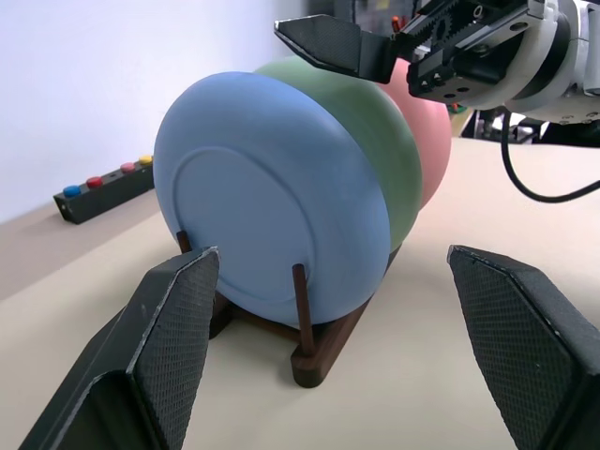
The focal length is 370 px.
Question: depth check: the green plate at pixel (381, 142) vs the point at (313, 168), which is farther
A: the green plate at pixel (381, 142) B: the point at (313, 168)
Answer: A

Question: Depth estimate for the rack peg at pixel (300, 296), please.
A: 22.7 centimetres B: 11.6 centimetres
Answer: A

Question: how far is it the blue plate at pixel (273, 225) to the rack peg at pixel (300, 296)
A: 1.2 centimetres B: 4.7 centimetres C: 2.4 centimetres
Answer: B

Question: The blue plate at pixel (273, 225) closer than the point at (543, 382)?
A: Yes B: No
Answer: B

